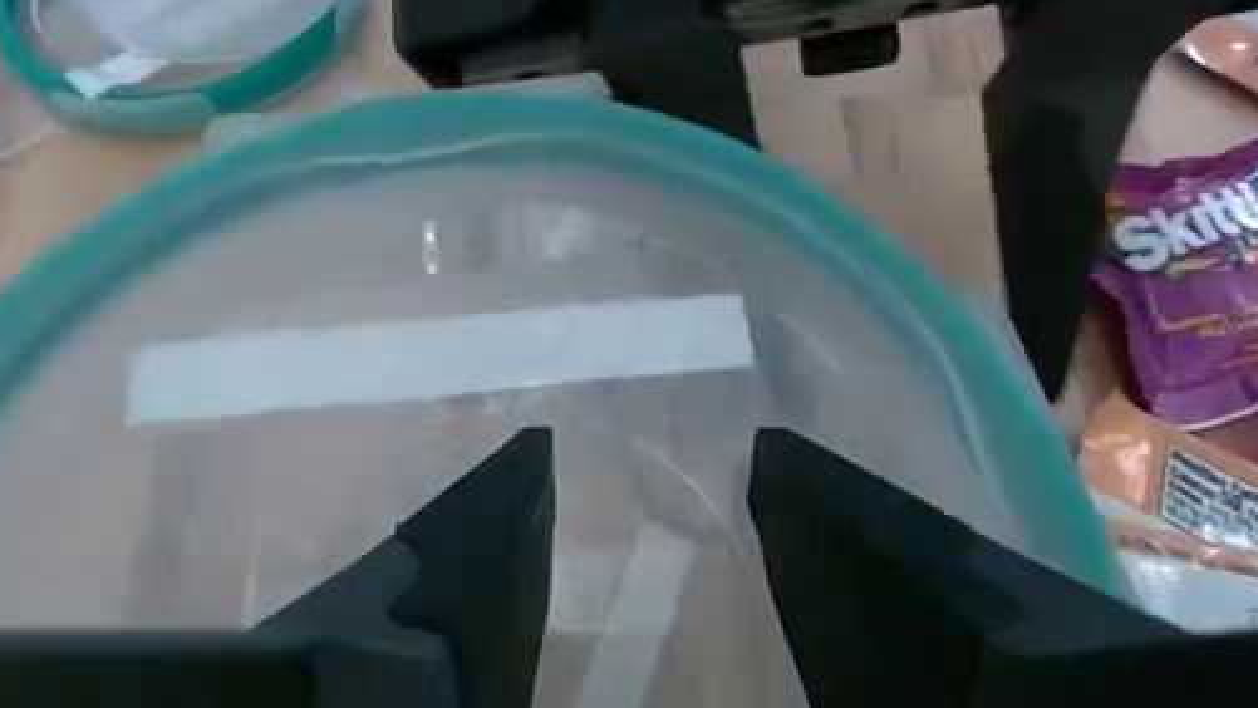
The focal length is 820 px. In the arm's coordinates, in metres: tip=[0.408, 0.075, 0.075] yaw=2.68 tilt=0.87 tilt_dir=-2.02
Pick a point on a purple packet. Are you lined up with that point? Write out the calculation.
Purple packet: at (1226, 272)
Where the gripper would land if lowered vertically: (644, 587)
Error right in the image ~ 0.156 m
Error up in the image ~ 0.080 m
Image right, in the arm's axes = (cos(yaw), sin(yaw)) = (cos(2.68), sin(2.68)) = (-0.895, 0.445)
Image up, in the arm's axes = (-sin(yaw), cos(yaw)) = (-0.445, -0.895)
Move = error right * image right + error up * image up = 0.156 * (-0.895, 0.445) + 0.080 * (-0.445, -0.895) = (-0.175, -0.002) m
Target = tip + move = (0.408, 0.075) + (-0.175, -0.002) = (0.233, 0.073) m
Length of the move = sqrt((-0.175)**2 + (-0.002)**2) = 0.175 m
Lined up (within 0.02 m)? 0.175 >= 0.02, so no
